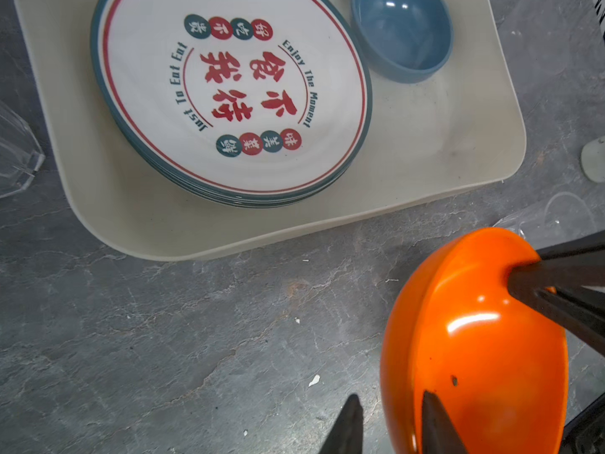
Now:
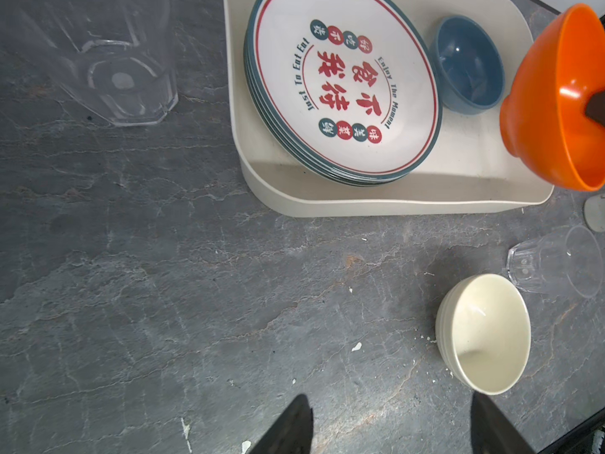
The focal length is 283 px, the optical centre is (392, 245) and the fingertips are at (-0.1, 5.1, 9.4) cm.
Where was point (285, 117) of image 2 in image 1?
[164, 150]
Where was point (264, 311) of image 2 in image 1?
[198, 368]
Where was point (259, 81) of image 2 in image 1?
[118, 114]
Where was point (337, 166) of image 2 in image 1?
[240, 193]
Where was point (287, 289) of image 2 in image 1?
[220, 338]
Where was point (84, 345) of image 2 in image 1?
out of view
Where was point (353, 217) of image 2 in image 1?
[288, 240]
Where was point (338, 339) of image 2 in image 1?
[290, 378]
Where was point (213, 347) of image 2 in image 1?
[145, 419]
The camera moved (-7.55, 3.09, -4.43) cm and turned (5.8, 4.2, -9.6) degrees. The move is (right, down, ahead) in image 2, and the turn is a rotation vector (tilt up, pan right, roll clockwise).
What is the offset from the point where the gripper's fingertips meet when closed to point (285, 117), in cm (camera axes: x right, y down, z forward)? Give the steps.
Same point in image 1: (164, 150)
Lens distortion: small
Corrected for the turn = (164, 150) rotated by (-5.8, -4.2, 9.6) degrees = (155, 137)
Parallax in x = 155 - 285 = -130 px
Pixels from centre = 155 - 392 = -237 px
Depth = (focal length * move right - pixels from centre * move ahead) / parallax = (283 * (-7.55) - (-237) * (-4.43)) / (-130) = (-2136.65 - 1049.91) / (-130) = -3186.56 / (-130) = 24.5 cm
Right of the camera: about -9.3 cm
Down from the camera: about -10.4 cm
From the fingertips = (right, down, depth) - fingertips = (-9.3, -10.4, 24.5) - (-0.1, 5.1, 9.4) = (-9.2, -15.5, 15.1) cm
Between the fingers? no
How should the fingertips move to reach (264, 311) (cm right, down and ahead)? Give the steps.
Same point in image 1: (198, 368)
Lens distortion: small
Corrected for the turn = (198, 368) rotated by (-5.8, -4.2, 9.6) degrees = (133, 372)
Parallax in x = 133 - 264 = -131 px
Pixels from centre = 133 - 392 = -259 px
Depth = (focal length * move right - pixels from centre * move ahead) / parallax = (283 * (-7.55) - (-259) * (-4.43)) / (-131) = (-2136.65 - 1147.37) / (-131) = -3284.02 / (-131) = 25.1 cm
Right of the camera: about -11.4 cm
Down from the camera: about 5.5 cm
From the fingertips = (right, down, depth) - fingertips = (-11.4, 5.5, 25.1) - (-0.1, 5.1, 9.4) = (-11.3, 0.4, 15.7) cm
Between the fingers? no
